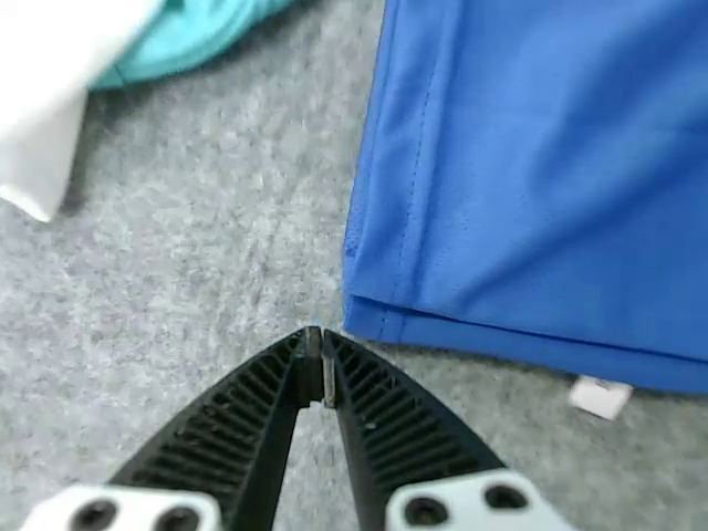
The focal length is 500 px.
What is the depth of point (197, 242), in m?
0.154
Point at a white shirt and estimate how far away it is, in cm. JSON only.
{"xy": [54, 76], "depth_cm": 12.7}
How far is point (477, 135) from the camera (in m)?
0.137
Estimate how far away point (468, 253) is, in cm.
13.6
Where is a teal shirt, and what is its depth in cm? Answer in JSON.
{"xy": [189, 34], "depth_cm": 13.5}
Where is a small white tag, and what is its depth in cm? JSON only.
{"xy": [601, 397], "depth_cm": 14.4}
